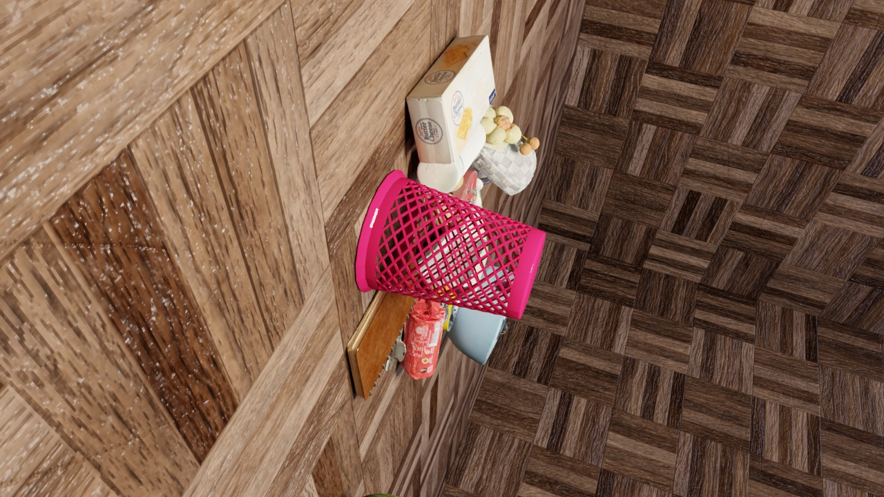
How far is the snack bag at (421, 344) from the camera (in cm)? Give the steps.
Edge pixels: (429, 300), (414, 379)
True size across the view: about 15.7 cm
Size in the image = sqrt((429 - 414)^2 + (379 - 300)^2) = 80 px
Focal length: about 630 px
Depth = focal length * true size / size in the image = 630 * 15.7 / 80 = 123.6 cm
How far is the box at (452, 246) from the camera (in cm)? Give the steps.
Edge pixels: (417, 260), (487, 260)
True size across the view: about 13.5 cm
Size in the image = 487 - 417 = 70 px
Depth = focal length * true size / size in the image = 630 * 13.5 / 70 = 121.5 cm
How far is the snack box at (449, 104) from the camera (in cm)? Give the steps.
Edge pixels: (488, 37), (419, 152)
True size across the view: about 19.8 cm
Size in the image = sqrt((488 - 419)^2 + (152 - 37)^2) = 134 px
Depth = focal length * true size / size in the image = 630 * 19.8 / 134 = 93.1 cm
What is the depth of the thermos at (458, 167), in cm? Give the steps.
Edge pixels: (418, 181), (485, 136)
True size across the view: about 13.4 cm
Size in the image = sqrt((485 - 418)^2 + (181 - 136)^2) = 81 px
Depth = focal length * true size / size in the image = 630 * 13.4 / 81 = 104.2 cm
